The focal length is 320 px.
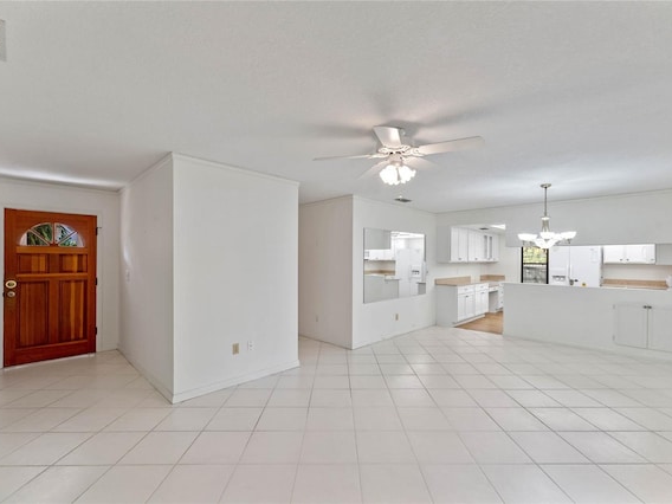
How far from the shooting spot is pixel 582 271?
627 centimetres

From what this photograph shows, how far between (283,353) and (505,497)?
2.81 meters

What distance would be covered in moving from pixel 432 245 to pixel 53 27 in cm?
645

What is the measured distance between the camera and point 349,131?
249cm

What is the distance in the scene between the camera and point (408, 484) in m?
2.02

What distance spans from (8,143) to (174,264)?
1735mm

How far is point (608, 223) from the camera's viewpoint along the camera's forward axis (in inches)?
194

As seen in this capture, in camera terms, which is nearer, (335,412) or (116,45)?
(116,45)

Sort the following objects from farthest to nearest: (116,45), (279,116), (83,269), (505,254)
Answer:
(505,254) → (83,269) → (279,116) → (116,45)

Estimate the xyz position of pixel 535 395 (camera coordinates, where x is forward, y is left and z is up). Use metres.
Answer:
(3.31, -2.12, -1.53)

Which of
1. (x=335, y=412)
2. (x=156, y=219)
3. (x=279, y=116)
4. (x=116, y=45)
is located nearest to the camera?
(x=116, y=45)

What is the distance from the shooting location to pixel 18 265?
4301 millimetres

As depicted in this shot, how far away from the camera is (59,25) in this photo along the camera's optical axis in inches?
55.3

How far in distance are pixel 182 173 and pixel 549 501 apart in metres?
3.89

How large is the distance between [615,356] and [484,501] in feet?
14.0

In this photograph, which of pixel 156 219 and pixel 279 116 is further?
pixel 156 219

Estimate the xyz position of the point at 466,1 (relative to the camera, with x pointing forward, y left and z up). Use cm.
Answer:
(123, -51, 98)

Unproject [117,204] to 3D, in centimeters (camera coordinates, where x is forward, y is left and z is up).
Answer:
(507, 345, 76)

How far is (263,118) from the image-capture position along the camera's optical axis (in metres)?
2.32

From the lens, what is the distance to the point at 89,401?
10.6ft

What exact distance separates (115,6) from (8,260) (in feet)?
15.2

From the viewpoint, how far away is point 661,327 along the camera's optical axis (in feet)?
14.4

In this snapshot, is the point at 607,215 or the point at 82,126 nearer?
the point at 82,126
